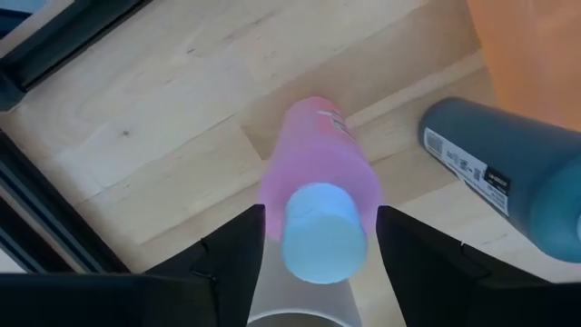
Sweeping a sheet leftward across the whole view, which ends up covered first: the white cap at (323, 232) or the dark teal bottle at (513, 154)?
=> the dark teal bottle
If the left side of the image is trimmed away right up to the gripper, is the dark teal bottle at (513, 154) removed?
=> no
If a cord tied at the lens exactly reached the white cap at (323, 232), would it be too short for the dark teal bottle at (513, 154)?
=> yes
